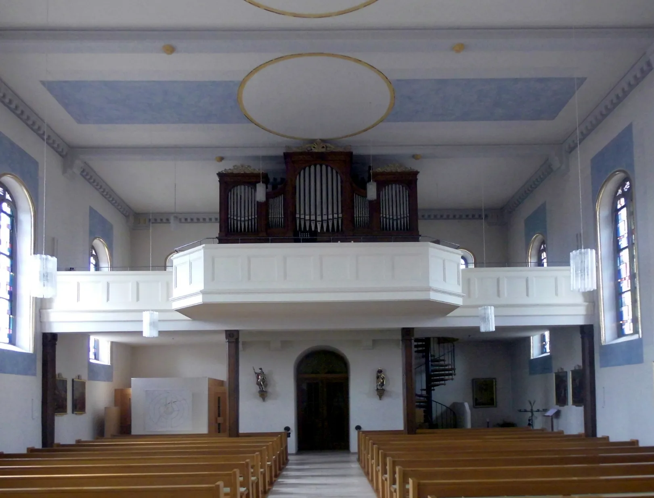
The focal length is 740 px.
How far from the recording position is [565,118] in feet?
49.9

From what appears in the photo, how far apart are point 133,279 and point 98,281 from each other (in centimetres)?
70

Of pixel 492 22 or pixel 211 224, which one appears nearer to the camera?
pixel 492 22

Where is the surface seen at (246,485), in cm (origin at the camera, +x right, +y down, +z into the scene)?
(-106, 311, 973)

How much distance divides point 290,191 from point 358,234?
5.82 feet

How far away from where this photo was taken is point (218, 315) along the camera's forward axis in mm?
15062

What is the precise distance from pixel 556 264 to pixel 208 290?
8.46 meters

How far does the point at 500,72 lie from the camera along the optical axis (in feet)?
42.6

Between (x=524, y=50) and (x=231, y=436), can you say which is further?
(x=231, y=436)

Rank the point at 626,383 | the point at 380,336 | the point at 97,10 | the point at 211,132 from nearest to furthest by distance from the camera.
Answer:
the point at 97,10, the point at 626,383, the point at 211,132, the point at 380,336

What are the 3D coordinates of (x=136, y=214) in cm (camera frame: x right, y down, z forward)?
(-581, -107, 2258)

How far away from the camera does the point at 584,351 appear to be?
15.1 m

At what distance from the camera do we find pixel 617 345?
1384 cm

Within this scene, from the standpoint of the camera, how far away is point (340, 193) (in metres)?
16.3

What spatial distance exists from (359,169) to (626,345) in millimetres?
7607

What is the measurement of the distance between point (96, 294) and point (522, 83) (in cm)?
923

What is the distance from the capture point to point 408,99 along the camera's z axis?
1409 centimetres

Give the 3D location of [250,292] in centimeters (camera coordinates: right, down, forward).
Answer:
(-140, 80, 1355)

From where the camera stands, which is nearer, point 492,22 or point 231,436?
point 492,22

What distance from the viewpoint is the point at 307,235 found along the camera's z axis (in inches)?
635

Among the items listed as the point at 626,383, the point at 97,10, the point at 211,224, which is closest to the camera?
the point at 97,10

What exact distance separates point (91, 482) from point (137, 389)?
10041 mm

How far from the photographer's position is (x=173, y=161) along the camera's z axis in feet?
58.3
